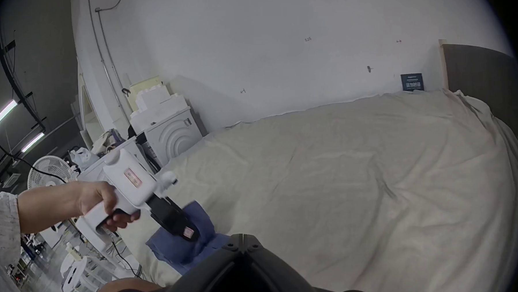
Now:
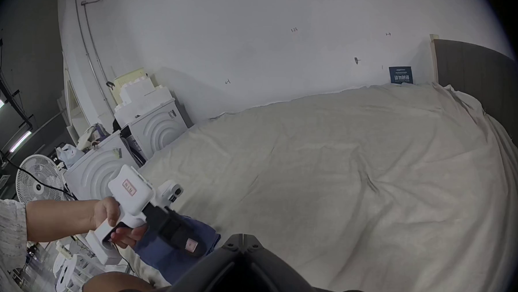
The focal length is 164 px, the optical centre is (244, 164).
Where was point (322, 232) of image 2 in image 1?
[343, 238]
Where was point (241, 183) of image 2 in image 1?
[262, 190]
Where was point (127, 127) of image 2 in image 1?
[142, 133]
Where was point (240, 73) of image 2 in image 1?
[255, 83]
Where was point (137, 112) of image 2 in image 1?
[153, 119]
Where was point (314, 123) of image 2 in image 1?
[331, 132]
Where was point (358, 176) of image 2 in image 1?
[375, 184]
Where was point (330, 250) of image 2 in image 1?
[351, 254]
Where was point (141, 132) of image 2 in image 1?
[157, 139]
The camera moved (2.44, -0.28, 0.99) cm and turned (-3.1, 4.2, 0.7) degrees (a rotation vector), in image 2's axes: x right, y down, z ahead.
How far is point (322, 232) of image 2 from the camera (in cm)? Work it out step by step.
Same point in image 1: (343, 238)
Lens distortion: too large to triangulate
Estimated depth ≈ 24.3 cm
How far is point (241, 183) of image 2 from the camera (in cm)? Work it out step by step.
Same point in image 1: (262, 190)
Lens distortion: small
With the camera's turn undone = (262, 190) rotated by (3.1, -4.2, -0.7) degrees = (250, 181)
Disparity in x = 250 - 241 = 9 px, too small to triangulate
Estimated depth ≈ 44.4 cm
